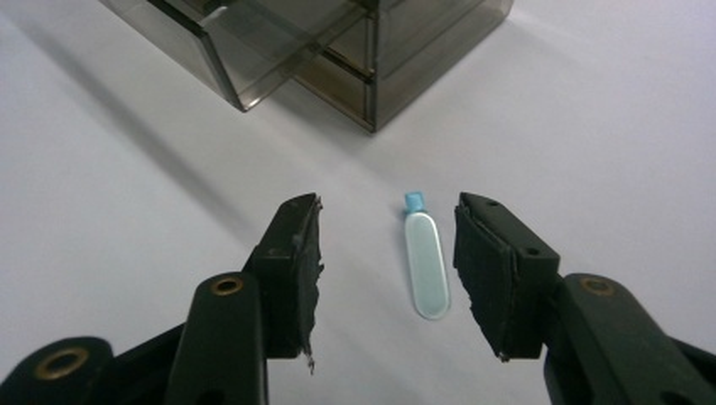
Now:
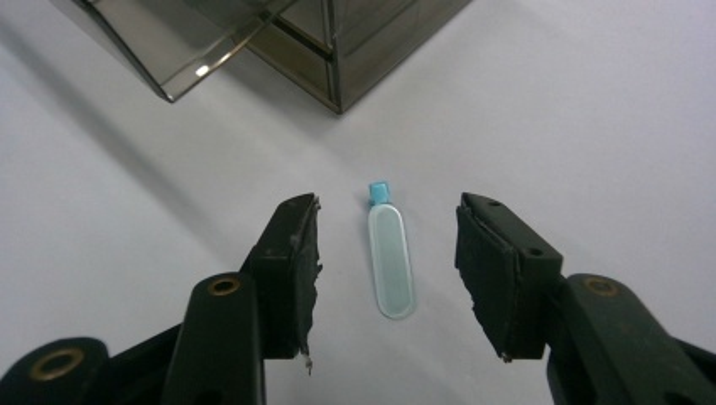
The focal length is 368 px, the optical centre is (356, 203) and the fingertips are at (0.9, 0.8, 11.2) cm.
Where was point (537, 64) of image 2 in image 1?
[554, 89]
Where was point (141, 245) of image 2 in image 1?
[188, 250]
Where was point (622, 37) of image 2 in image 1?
[631, 65]
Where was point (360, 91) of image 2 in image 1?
[392, 112]
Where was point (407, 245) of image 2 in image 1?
[442, 250]
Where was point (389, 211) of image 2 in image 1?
[423, 219]
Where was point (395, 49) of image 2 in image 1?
[423, 76]
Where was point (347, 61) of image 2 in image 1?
[384, 83]
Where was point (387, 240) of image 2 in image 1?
[423, 246]
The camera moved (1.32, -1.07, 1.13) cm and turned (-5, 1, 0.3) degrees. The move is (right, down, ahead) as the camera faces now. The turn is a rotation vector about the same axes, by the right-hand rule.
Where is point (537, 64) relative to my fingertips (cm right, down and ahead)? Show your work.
In image 1: (554, 89)
Lens distortion: small
Corrected for the turn = (554, 89) rotated by (5, -1, -0.3) degrees = (551, 53)
Shift in x = 551 - 537 = 14 px
Pixels from centre = 551 - 356 = 195 px
Depth = (focal length * move right - pixels from centre * move ahead) / shift = (368 * 1.32 - 195 * 1.13) / 14 = (485.76 - 220.35) / 14 = 265.41 / 14 = 19.0 cm
Right of the camera ~ 9.5 cm
Down from the camera ~ -7.2 cm
From the fingertips = (right, down, depth) - fingertips = (9.5, -7.2, 19.0) - (0.9, 0.8, 11.2) = (8.6, -8.0, 7.8) cm
Would closing now pinch that exact spot? no
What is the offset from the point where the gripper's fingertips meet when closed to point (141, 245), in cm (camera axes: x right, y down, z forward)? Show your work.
In image 1: (188, 250)
Lens distortion: small
Corrected for the turn = (188, 250) rotated by (5, -1, -0.3) degrees = (182, 219)
Shift in x = 182 - 141 = 41 px
Pixels from centre = 182 - 356 = -174 px
Depth = (focal length * move right - pixels from centre * move ahead) / shift = (368 * 1.32 - (-174) * 1.13) / 41 = (485.76 - (-196.62)) / 41 = 682.38 / 41 = 16.6 cm
Right of the camera = (x - centre x) * depth / focal length = (141 - 356) * 16.6 / 368 = -9.7 cm
Down from the camera = (y - centre y) * depth / focal length = (245 - 203) * 16.6 / 368 = 1.9 cm
From the fingertips = (right, down, depth) - fingertips = (-9.7, 1.9, 16.6) - (0.9, 0.8, 11.2) = (-10.6, 1.1, 5.4) cm
Would closing now pinch that exact spot? no
